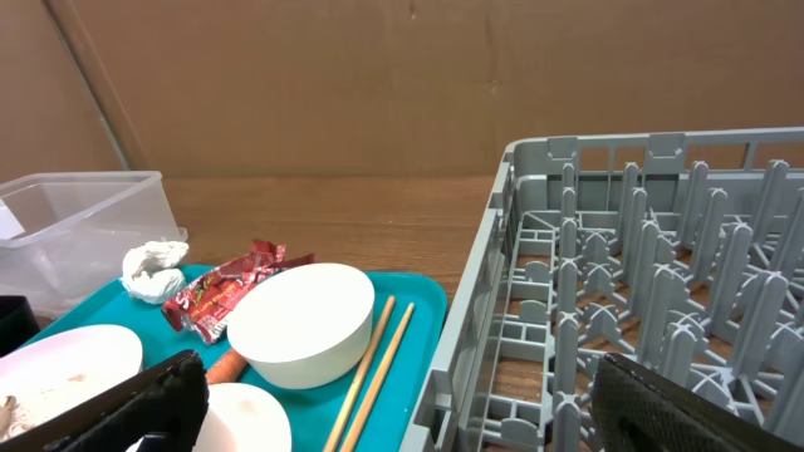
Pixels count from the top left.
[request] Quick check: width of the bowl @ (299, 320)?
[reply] 11.2 cm
